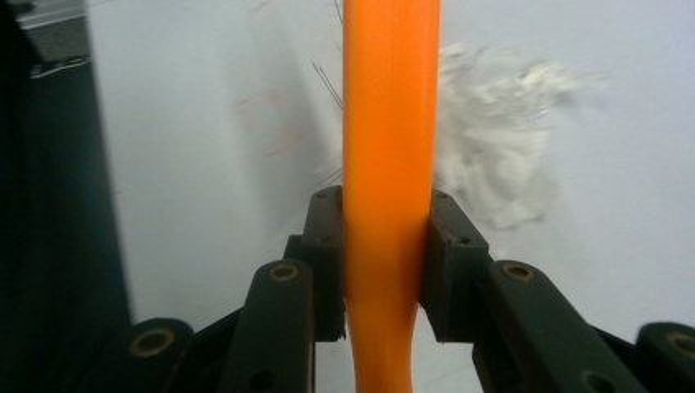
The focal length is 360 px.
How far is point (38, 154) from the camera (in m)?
0.21
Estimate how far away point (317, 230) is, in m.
0.08
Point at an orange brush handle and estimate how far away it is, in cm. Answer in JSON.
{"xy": [392, 27], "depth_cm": 7.6}
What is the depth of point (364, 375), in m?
0.10
